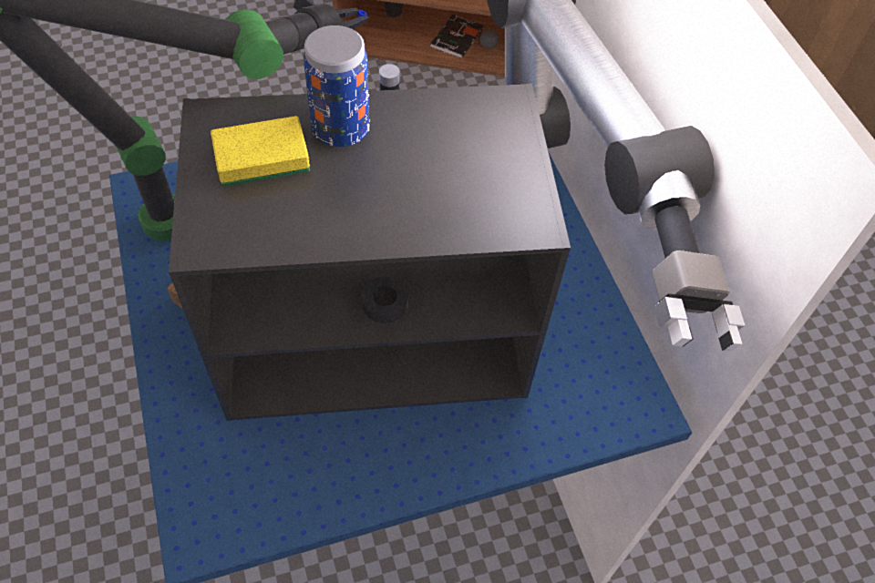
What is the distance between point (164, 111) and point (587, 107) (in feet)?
6.636

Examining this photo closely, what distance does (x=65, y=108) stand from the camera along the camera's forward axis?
2.799 meters

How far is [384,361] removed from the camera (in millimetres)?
1316

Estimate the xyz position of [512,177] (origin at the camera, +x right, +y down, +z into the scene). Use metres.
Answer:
(0.091, -0.139, 1.037)

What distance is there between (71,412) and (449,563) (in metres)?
1.046

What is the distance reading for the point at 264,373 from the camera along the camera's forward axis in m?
1.296

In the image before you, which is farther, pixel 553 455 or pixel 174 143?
pixel 174 143

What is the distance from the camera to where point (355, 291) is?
1.160 m

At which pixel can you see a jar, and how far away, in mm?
(337, 85), 962 mm

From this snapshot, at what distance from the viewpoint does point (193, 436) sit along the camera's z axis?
4.081ft

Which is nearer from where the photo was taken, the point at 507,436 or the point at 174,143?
the point at 507,436

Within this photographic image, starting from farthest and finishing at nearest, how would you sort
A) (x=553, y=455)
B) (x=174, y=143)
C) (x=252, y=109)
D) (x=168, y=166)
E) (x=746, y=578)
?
1. (x=174, y=143)
2. (x=746, y=578)
3. (x=168, y=166)
4. (x=553, y=455)
5. (x=252, y=109)

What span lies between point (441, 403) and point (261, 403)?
269 millimetres

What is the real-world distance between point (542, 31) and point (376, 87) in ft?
5.860

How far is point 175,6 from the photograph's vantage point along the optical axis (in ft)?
10.173

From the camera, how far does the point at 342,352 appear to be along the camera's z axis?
1322mm

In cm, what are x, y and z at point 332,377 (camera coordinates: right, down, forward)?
(-16.0, 13.1, 129.7)

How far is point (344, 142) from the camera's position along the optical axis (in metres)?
1.040
